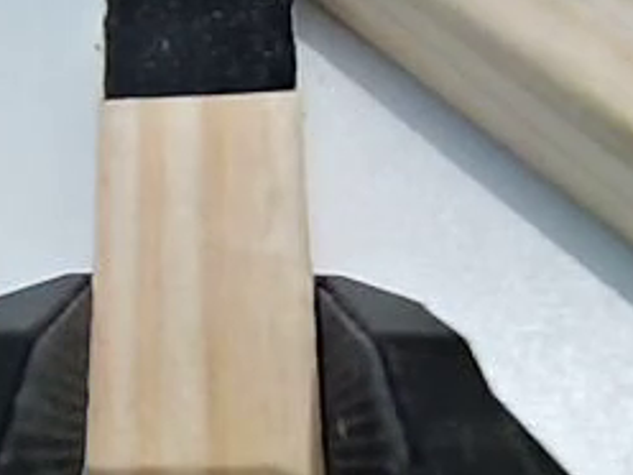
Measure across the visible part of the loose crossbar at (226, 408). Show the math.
Real size ≈ 2.7 cm
Endpoints: (90, 408), (317, 408)
Size in pixels = 317 - 90 = 227 px
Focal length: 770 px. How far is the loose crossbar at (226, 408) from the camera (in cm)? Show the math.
Depth = focal length × real size / size in pixels = 770 × 2.7 / 227 = 9.2 cm
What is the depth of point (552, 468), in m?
0.064
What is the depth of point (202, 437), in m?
0.088
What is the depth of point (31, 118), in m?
0.110
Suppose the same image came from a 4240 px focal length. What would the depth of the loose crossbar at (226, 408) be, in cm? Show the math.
Depth = focal length × real size / size in pixels = 4240 × 2.7 / 227 = 50.4 cm
